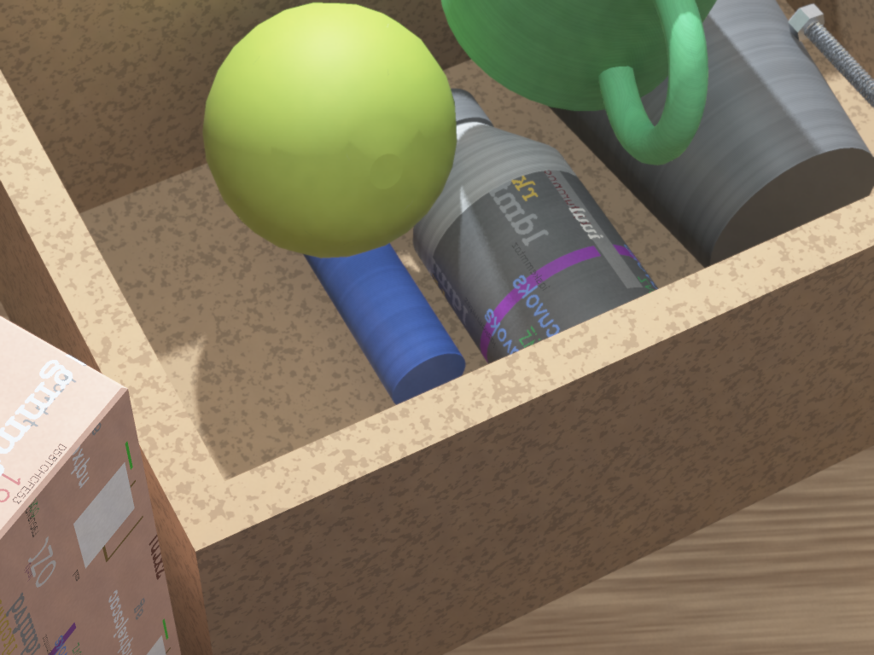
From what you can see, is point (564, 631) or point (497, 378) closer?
point (497, 378)

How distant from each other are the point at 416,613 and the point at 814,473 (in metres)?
0.14

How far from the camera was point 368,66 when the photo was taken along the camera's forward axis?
1.805ft

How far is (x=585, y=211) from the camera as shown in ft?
1.92

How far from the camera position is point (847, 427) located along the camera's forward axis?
0.58 metres

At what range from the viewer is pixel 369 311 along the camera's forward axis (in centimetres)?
59.7

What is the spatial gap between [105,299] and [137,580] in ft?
0.29

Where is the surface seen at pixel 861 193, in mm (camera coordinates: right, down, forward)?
(127, -40, 603)

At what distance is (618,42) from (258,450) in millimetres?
162

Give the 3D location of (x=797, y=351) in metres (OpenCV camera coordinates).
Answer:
(0.093, 0.006, 0.523)

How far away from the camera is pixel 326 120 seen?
54.5cm

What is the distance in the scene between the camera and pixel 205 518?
0.45 metres

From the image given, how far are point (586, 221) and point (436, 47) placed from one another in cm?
11.4

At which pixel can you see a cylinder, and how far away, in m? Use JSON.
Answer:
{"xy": [390, 321], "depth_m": 0.593}

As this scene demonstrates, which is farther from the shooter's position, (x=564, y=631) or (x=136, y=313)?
(x=136, y=313)

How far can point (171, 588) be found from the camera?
20.24 inches

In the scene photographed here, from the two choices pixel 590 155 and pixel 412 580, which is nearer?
pixel 412 580

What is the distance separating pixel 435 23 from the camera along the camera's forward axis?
657mm
